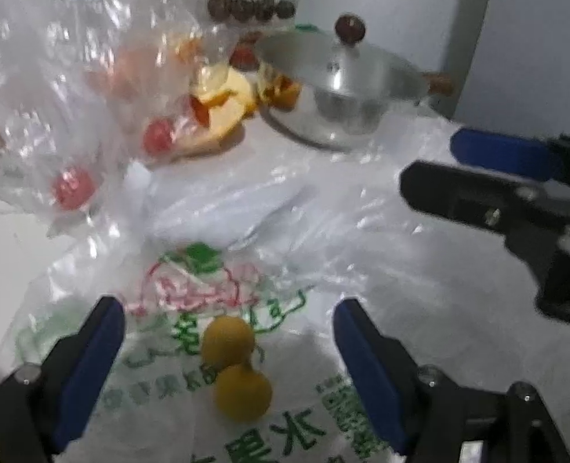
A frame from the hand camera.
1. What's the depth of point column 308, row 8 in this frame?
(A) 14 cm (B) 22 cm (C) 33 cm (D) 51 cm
D
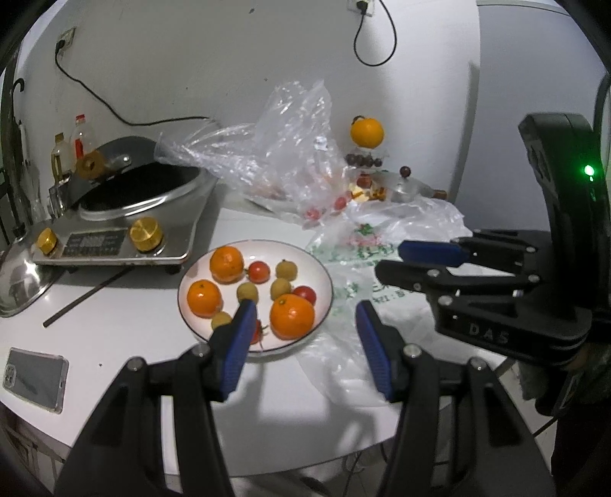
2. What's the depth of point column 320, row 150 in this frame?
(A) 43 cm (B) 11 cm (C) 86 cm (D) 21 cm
A
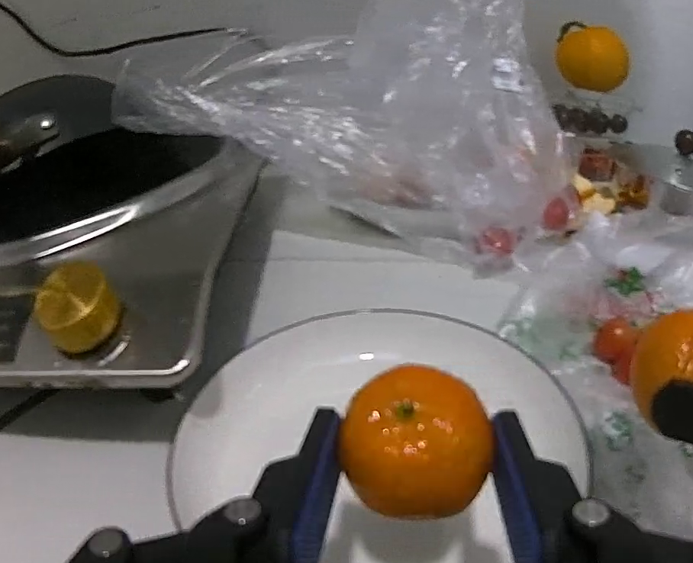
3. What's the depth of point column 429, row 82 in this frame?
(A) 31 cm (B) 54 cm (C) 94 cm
A
